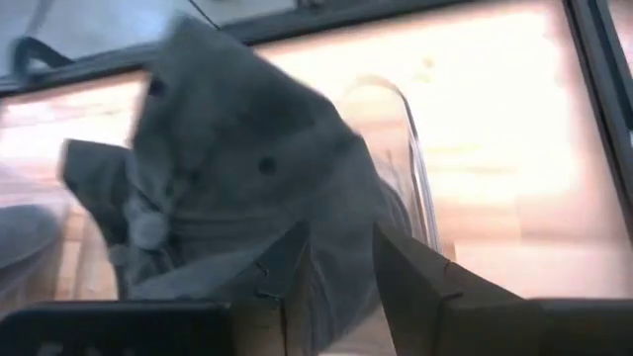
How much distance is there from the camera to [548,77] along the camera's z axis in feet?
0.94

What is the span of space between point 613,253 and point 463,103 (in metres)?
0.16

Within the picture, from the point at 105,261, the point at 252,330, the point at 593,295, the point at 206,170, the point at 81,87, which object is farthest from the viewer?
the point at 81,87

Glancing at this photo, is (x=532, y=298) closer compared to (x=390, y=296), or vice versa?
(x=390, y=296)

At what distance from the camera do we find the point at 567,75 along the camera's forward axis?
28.1 centimetres

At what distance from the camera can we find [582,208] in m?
0.24

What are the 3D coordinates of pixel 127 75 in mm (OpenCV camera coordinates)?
(-282, -156, 477)

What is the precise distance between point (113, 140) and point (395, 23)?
39.6cm

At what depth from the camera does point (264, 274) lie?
6.7 cm

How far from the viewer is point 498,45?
0.31 m

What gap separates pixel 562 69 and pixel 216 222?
321 mm

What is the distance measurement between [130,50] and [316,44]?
11.64 inches

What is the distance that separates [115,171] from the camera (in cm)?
21.6

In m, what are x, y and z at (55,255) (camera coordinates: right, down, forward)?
(-0.320, 0.094, 0.391)

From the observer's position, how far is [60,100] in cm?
51.2

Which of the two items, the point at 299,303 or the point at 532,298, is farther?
the point at 532,298

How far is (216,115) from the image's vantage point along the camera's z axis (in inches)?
7.68

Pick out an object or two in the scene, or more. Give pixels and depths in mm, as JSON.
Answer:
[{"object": "grey hat", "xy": [227, 167], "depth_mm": 197}]
